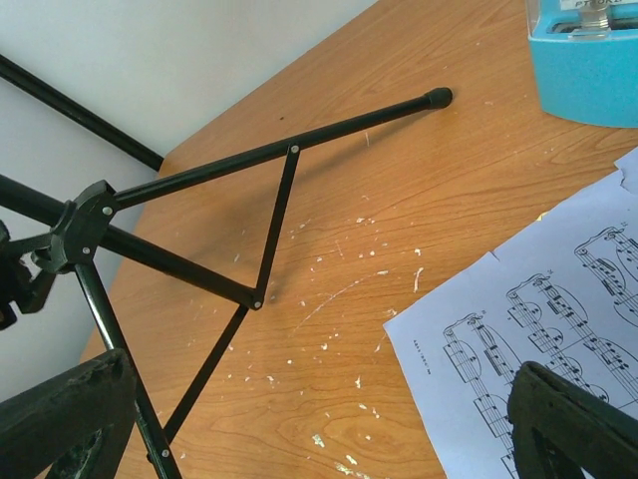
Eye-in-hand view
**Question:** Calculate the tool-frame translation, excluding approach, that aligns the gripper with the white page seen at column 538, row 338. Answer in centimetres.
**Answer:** right: 12.4 centimetres, down: 8.1 centimetres

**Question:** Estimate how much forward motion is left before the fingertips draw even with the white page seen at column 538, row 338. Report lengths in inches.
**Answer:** 4.0 inches

